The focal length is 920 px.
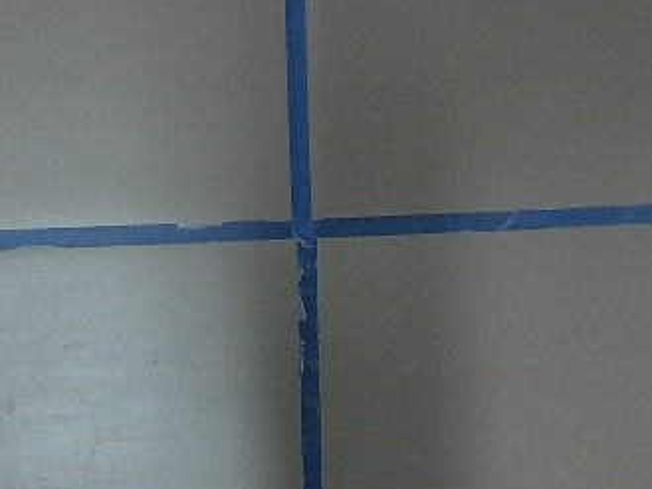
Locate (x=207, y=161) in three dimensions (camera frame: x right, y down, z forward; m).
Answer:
(-0.059, -0.041, 0.452)

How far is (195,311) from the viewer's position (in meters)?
0.461

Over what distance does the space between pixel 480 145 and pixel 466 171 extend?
0.014 metres

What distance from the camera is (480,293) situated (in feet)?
1.564

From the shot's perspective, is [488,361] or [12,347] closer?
[12,347]

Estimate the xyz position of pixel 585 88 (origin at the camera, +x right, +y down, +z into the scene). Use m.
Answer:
(0.129, -0.078, 0.470)

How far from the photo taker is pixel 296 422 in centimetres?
47.4

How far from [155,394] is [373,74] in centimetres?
19.5

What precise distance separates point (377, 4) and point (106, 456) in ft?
0.869

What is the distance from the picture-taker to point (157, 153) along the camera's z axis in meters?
0.449

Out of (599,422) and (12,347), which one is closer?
(12,347)

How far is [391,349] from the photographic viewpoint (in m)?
0.475

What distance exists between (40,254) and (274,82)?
14.4 cm

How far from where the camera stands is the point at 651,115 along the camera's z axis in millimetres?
476

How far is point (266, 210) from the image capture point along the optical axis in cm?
45.9

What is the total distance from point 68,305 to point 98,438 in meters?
0.071

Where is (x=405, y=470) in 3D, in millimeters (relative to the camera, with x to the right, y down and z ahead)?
(41, 118, 484)

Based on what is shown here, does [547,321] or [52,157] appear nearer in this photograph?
[52,157]

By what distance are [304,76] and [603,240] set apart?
0.572ft

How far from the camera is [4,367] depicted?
453mm

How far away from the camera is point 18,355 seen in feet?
1.486
